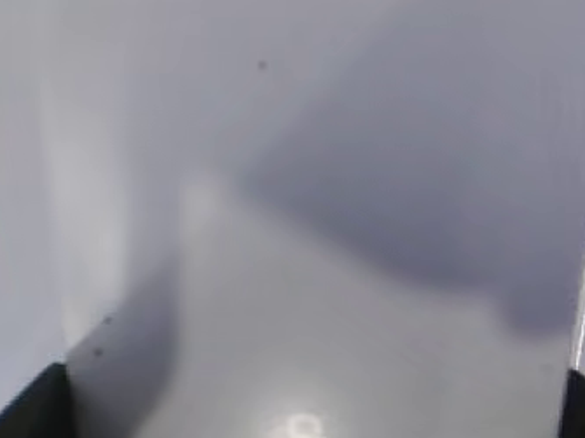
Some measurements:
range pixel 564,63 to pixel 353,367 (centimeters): 4.2
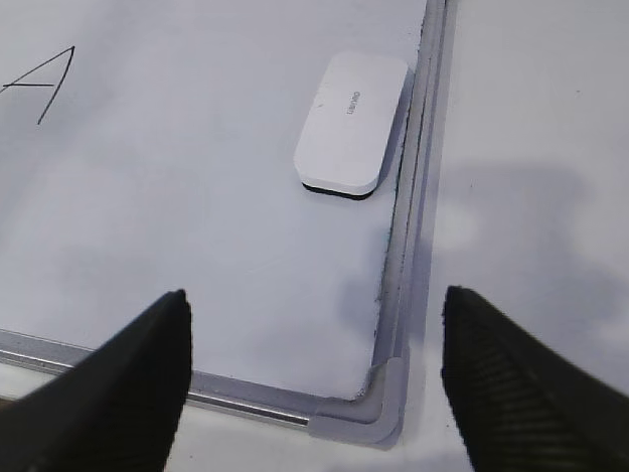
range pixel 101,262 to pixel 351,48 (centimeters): 27.9
